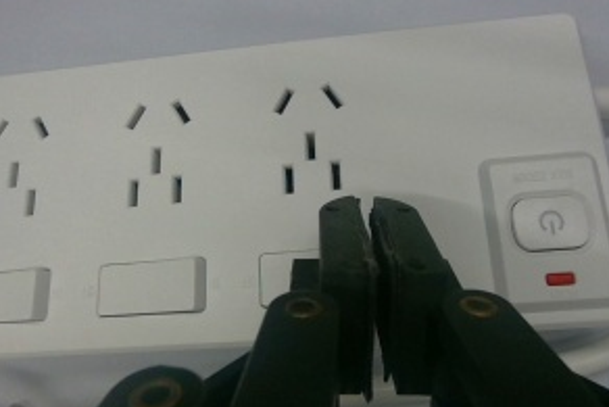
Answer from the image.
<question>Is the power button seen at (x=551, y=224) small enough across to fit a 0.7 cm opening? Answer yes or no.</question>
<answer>No.</answer>
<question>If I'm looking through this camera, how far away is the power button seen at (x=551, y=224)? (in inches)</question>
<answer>4 in.</answer>
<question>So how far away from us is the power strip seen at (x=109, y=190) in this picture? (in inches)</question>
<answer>5 in.</answer>
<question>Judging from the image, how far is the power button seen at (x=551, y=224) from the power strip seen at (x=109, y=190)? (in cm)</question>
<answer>12 cm.</answer>
